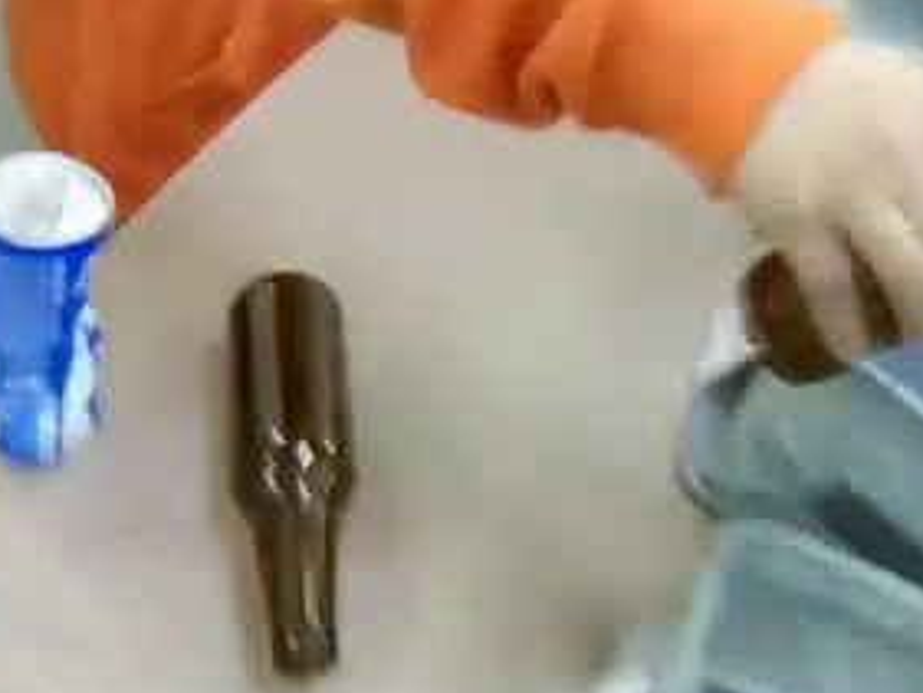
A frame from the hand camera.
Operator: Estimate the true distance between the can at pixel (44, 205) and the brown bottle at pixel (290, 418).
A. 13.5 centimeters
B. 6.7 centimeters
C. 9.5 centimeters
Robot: A
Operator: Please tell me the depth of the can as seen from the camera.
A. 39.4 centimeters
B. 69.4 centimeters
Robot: A
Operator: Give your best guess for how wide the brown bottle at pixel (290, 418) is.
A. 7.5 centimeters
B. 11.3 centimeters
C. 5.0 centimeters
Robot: C
